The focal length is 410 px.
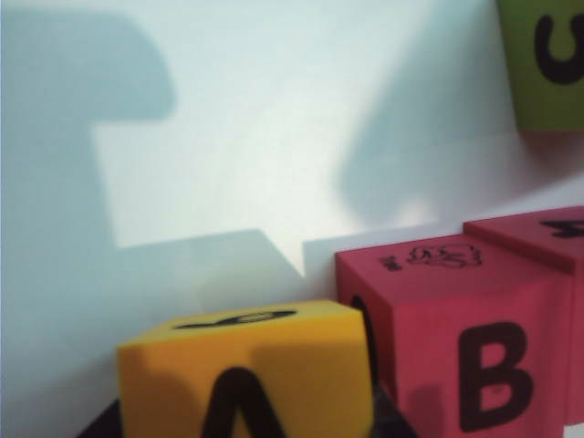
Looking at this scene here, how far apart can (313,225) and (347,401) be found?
7.0cm

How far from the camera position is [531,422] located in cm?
11.6

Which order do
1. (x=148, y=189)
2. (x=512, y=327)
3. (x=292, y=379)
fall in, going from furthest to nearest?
(x=148, y=189) > (x=512, y=327) > (x=292, y=379)

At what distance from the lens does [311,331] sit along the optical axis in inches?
3.32

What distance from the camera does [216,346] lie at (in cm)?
8.3

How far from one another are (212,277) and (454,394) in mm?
82

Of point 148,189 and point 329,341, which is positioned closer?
point 329,341

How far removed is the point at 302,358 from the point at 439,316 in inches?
1.55

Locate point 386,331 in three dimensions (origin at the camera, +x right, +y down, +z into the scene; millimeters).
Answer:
(22, 28, 106)

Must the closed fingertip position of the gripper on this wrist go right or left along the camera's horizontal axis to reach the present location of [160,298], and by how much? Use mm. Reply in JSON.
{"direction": "left", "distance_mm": 37}

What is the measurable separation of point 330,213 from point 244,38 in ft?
0.20

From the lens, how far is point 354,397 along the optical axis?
83 millimetres

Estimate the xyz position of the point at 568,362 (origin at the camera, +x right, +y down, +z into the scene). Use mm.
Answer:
(74, 39, 115)

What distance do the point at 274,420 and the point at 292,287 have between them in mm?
68

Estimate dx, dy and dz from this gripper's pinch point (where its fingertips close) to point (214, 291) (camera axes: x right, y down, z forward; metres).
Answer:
(-0.020, -0.013, 0.047)

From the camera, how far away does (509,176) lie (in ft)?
0.51

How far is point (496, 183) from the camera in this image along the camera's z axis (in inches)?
6.14

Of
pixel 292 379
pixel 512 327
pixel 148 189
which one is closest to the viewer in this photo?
pixel 292 379

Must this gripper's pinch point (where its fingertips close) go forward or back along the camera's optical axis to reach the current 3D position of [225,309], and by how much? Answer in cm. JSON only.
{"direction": "forward", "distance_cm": 4.9}

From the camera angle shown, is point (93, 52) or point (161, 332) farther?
point (93, 52)

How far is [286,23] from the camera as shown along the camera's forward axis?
0.13 metres

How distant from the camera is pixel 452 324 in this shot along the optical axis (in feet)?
0.34

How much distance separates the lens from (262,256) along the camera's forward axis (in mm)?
143

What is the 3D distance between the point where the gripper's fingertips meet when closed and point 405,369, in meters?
0.04

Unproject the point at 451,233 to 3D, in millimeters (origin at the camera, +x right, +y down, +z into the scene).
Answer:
(57, 5, 156)

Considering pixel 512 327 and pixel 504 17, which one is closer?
pixel 512 327
